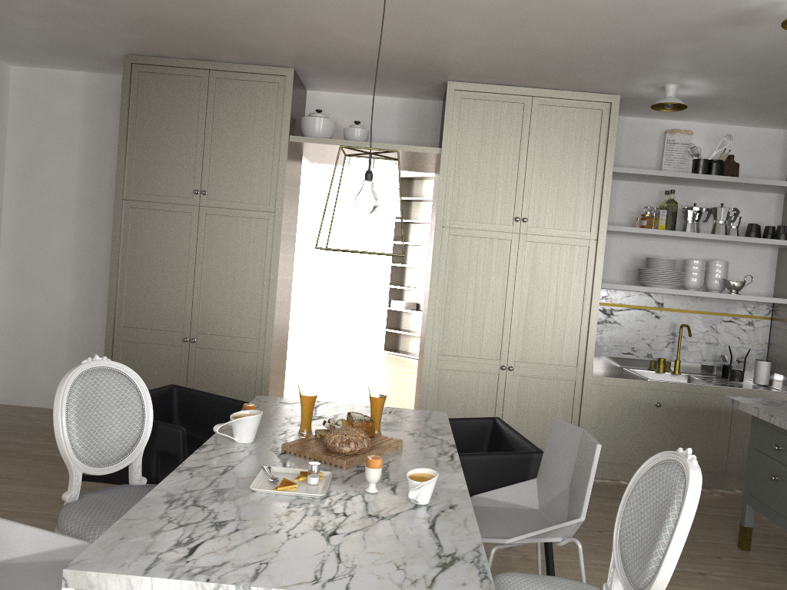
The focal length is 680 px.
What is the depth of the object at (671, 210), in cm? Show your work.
Opposite edges: (671, 189), (671, 230)
Physical size ≈ 27.2 cm
Size in pixels = 230 − 189 = 41 px
Distance = focal length × physical size / size in pixels = 680 × 27.2 / 41 = 451.1 cm
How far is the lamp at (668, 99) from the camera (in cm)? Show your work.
Opposite edges: (650, 106), (687, 106)
Physical size ≈ 20.8 cm
Size in pixels = 687 − 650 = 37 px
Distance = focal length × physical size / size in pixels = 680 × 20.8 / 37 = 382.3 cm
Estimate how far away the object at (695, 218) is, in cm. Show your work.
Opposite edges: (696, 203), (696, 232)
Physical size ≈ 19.5 cm
Size in pixels = 232 − 203 = 29 px
Distance = focal length × physical size / size in pixels = 680 × 19.5 / 29 = 457.2 cm
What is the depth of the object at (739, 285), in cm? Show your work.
Opposite edges: (723, 284), (752, 279)
Physical size ≈ 19.5 cm
Size in pixels = √((752 − 723)² + (284 − 279)²) = 29 px
Distance = focal length × physical size / size in pixels = 680 × 19.5 / 29 = 457.2 cm
